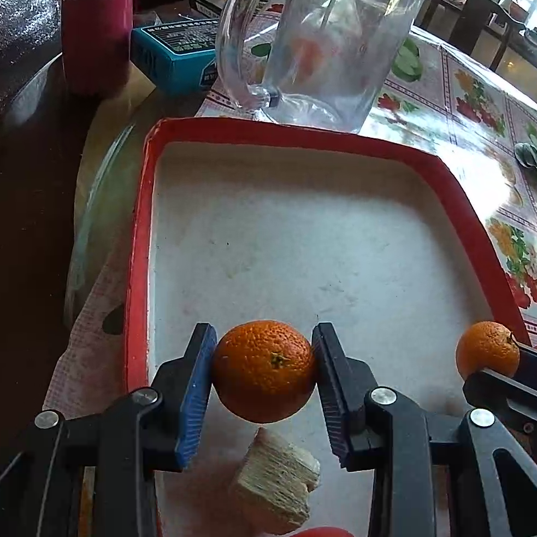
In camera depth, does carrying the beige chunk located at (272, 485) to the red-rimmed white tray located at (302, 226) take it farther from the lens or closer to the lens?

Farther

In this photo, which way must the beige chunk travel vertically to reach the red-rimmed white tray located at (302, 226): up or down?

Up

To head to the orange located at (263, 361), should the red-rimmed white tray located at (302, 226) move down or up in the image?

Down

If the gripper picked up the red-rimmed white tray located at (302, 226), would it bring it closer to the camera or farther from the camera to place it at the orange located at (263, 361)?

Closer

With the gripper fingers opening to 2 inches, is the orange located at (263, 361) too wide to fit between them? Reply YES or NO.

NO

